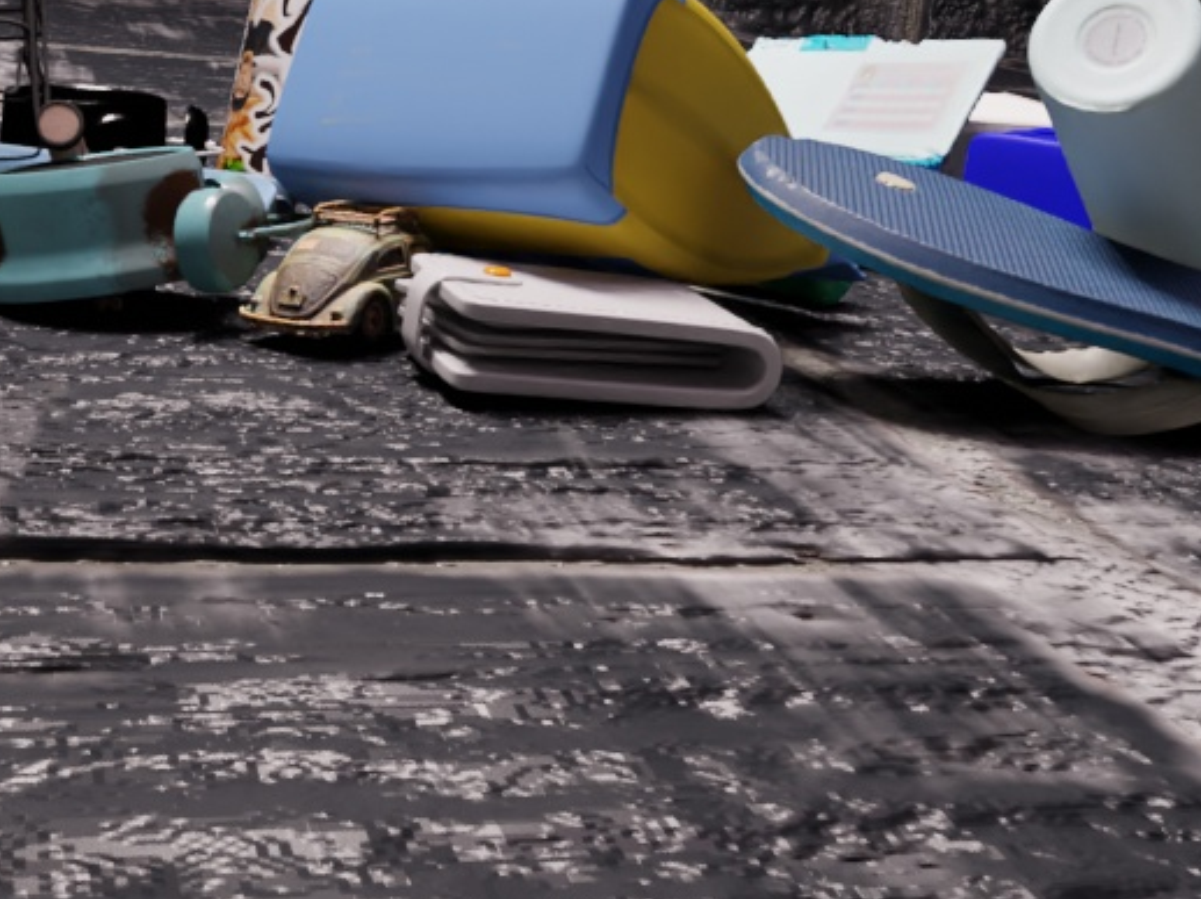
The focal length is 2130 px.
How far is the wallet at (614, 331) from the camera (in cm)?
74.5
